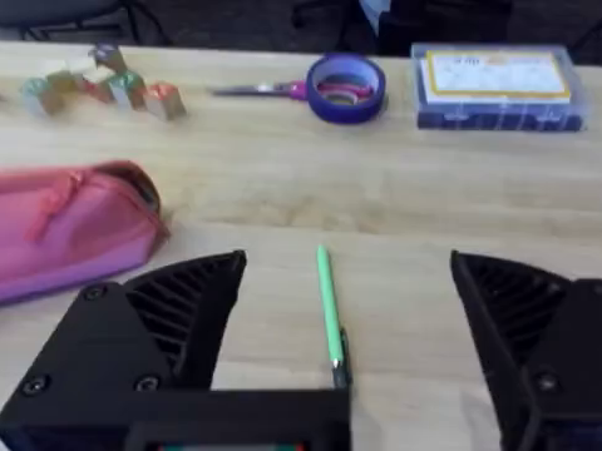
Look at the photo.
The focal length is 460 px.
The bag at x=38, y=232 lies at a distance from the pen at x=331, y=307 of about 24.2 cm.
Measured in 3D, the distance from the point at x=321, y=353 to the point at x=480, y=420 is 12.8 cm.
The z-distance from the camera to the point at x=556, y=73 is 51.8 cm.
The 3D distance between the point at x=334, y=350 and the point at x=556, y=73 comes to 42.5 cm.
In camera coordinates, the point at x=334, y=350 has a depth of 35.8 cm.
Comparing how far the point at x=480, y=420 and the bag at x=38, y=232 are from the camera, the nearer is the point at x=480, y=420.
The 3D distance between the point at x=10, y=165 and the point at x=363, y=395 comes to 45.8 cm.
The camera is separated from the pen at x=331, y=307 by 38.3 cm.
